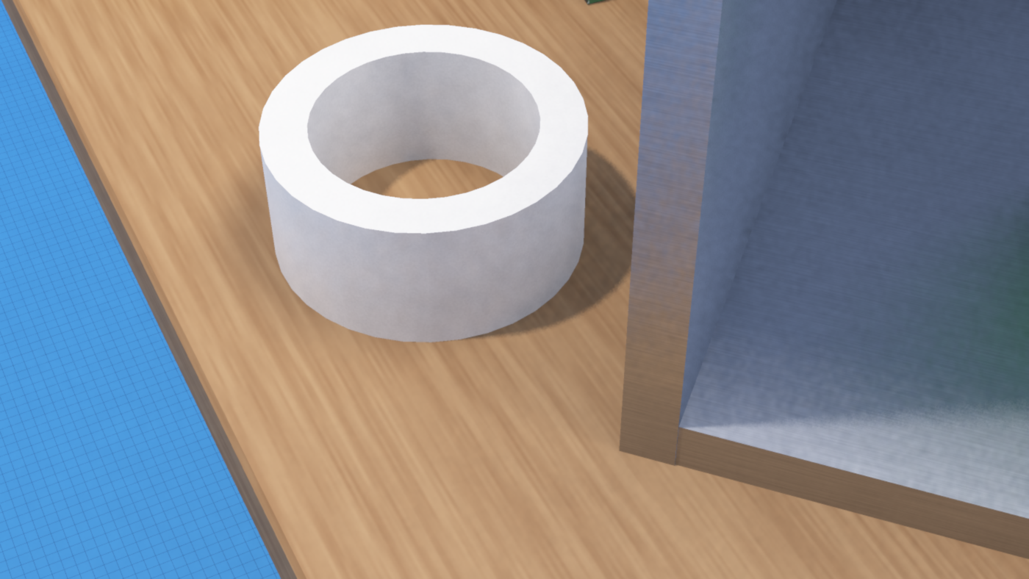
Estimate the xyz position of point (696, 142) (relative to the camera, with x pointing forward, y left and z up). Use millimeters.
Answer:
(406, -45, 36)

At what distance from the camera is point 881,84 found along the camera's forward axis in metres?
0.597

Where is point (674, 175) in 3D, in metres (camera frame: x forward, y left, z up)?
(0.416, -0.041, 0.029)

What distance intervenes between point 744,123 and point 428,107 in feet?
0.498

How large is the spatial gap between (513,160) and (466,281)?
7.9cm

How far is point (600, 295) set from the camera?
1.787ft

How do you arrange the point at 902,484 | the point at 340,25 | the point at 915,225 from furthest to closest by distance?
the point at 340,25
the point at 915,225
the point at 902,484

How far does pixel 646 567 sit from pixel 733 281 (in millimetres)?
105

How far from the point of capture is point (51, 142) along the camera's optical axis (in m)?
1.565

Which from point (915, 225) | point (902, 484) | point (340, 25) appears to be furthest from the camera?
point (340, 25)

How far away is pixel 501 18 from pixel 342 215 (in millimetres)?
183

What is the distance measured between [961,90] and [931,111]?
18 mm

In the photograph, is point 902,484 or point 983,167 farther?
point 983,167

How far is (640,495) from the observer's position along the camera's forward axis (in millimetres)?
485

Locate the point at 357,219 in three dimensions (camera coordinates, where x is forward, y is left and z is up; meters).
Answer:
(0.500, 0.048, 0.021)

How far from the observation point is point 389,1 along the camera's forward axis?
0.665m

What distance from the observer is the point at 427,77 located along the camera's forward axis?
569 mm

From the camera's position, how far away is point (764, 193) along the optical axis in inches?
21.77

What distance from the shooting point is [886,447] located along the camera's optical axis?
47.6 cm

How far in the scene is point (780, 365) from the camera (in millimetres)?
499

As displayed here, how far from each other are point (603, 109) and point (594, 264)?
8.4 centimetres

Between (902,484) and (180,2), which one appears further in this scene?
(180,2)

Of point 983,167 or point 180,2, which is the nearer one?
point 983,167
